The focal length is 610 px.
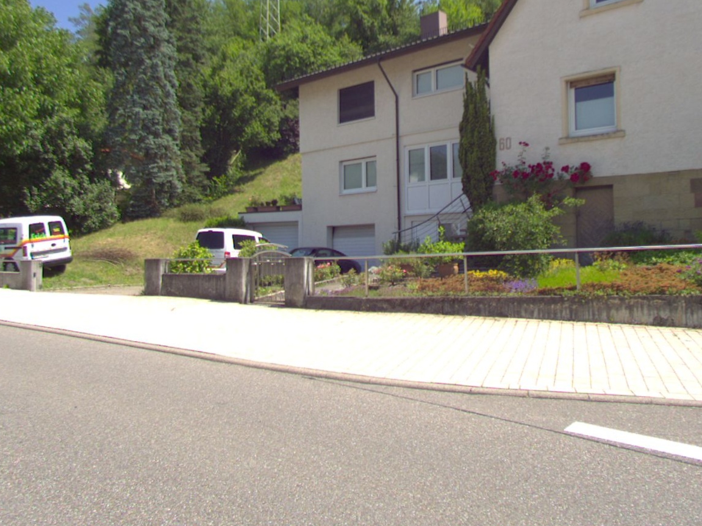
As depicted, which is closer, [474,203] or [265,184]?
[474,203]

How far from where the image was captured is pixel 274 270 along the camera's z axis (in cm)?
1222

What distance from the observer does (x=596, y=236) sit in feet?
44.8

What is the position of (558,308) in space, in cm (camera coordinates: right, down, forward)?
(315, 67, 934)

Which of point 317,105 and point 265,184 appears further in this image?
point 265,184

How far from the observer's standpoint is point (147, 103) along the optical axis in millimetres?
28438

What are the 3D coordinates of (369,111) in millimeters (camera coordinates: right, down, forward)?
(660, -5192, 21098)

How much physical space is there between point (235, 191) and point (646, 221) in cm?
2646

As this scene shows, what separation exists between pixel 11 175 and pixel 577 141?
26.0 metres

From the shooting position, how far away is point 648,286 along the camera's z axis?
9.11m

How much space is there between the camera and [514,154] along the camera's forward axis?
14.7 meters

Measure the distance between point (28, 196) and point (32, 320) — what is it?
1909 centimetres

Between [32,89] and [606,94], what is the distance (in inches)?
969

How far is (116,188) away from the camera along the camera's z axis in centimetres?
2978

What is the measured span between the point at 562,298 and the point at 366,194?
1264 cm

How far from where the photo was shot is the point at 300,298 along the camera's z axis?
1120cm

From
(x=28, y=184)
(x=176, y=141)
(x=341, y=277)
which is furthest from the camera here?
(x=176, y=141)

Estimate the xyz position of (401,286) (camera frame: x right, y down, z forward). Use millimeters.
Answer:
(1024, 452, 12563)

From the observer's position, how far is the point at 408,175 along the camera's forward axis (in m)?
20.3

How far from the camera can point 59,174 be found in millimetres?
27311

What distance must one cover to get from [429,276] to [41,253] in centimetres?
1188

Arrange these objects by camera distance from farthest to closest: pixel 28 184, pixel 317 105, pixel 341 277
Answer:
pixel 28 184 > pixel 317 105 > pixel 341 277

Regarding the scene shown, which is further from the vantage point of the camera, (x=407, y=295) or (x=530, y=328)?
(x=407, y=295)
